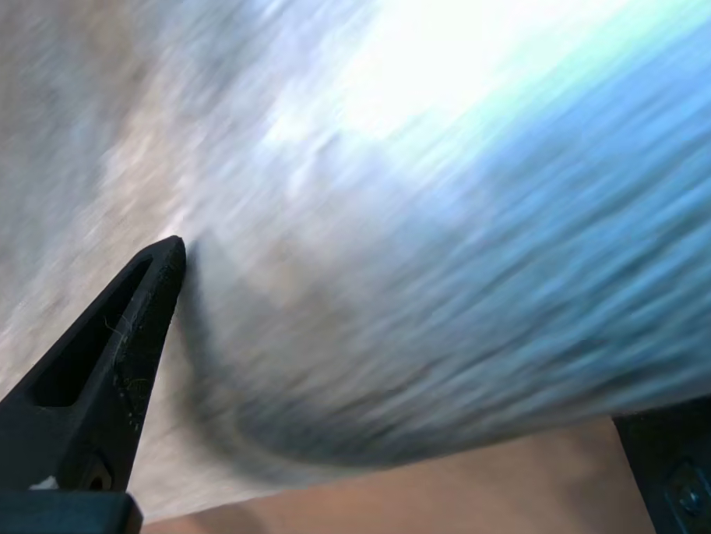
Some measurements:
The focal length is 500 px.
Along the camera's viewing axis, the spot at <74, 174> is 7.8 in out.
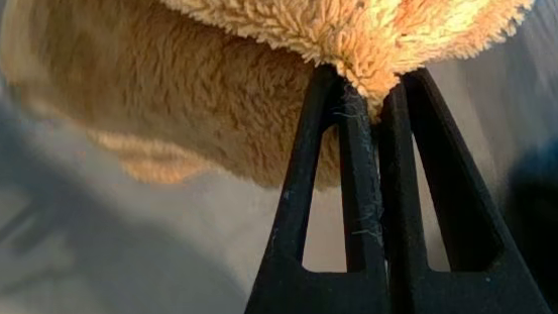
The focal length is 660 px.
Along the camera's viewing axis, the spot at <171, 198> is 17.2 in out.
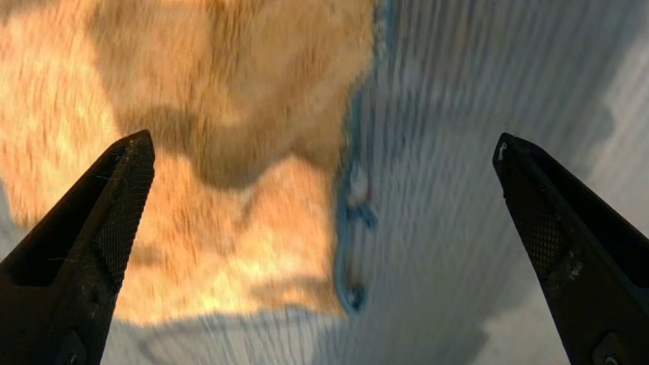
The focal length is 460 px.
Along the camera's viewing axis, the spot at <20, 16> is 4.6 in out.
